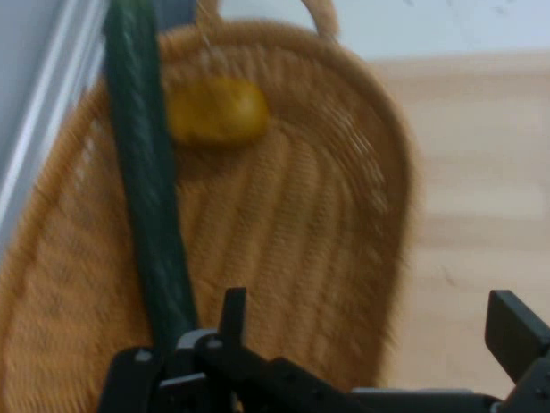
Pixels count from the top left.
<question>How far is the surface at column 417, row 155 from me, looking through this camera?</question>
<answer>34.5 centimeters</answer>
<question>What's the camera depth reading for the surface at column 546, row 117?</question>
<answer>41.1 centimeters</answer>
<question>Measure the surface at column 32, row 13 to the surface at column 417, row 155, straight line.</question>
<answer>44.5 centimeters</answer>
